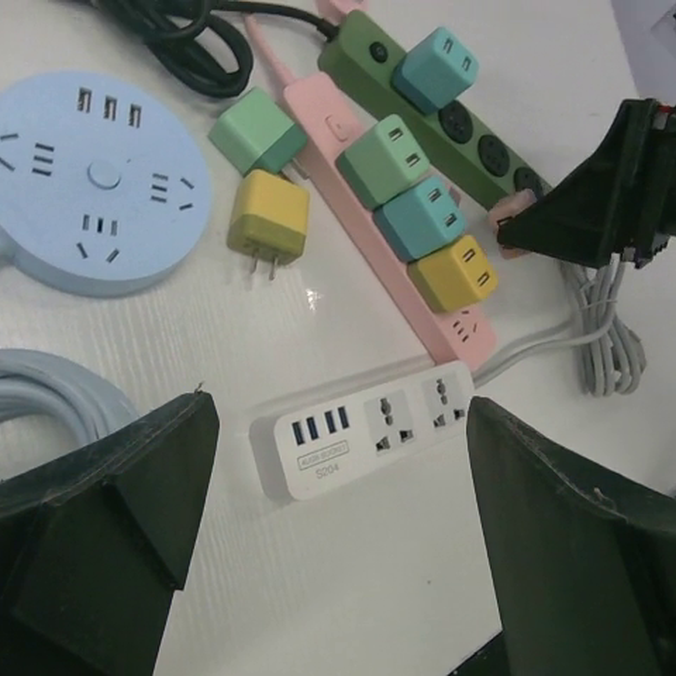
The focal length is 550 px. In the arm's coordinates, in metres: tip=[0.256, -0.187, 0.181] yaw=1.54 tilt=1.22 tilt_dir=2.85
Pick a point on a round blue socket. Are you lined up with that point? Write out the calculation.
Round blue socket: at (92, 183)
Where the gripper would land if lowered vertically: (161, 438)
Gap right in the image ≈ -0.054 m
Gap up in the image ≈ 0.116 m
Image right, in the arm's axes = (cos(yaw), sin(yaw)) = (cos(1.54), sin(1.54)) = (0.031, 1.000)
Image up, in the arm's axes = (-sin(yaw), cos(yaw)) = (-1.000, 0.031)
Move = gap right × image right + gap up × image up = -0.054 × (0.031, 1.000) + 0.116 × (-1.000, 0.031) = (-0.118, -0.050) m
New position = tip + move = (0.256, -0.187) + (-0.118, -0.050) = (0.138, -0.237) m
Distance to move = √((-0.118)² + (-0.050)²) = 0.128 m
Lined up (within 0.02 m)? 0.128 ≥ 0.02, so no
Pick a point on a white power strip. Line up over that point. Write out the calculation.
White power strip: at (366, 430)
Where the gripper would land if lowered vertically: (161, 438)
Gap right in the image ≈ 0.111 m
Gap up in the image ≈ 0.010 m
Image right, in the arm's axes = (cos(yaw), sin(yaw)) = (cos(1.54), sin(1.54)) = (0.031, 1.000)
Image up, in the arm's axes = (-sin(yaw), cos(yaw)) = (-1.000, 0.031)
Move = gap right × image right + gap up × image up = 0.111 × (0.031, 1.000) + 0.010 × (-1.000, 0.031) = (-0.007, 0.111) m
New position = tip + move = (0.256, -0.187) + (-0.007, 0.111) = (0.249, -0.076) m
Distance to move = √((-0.007)² + 0.111²) = 0.111 m
Lined up already (within 0.02 m)? 0.111 ≥ 0.02, so no
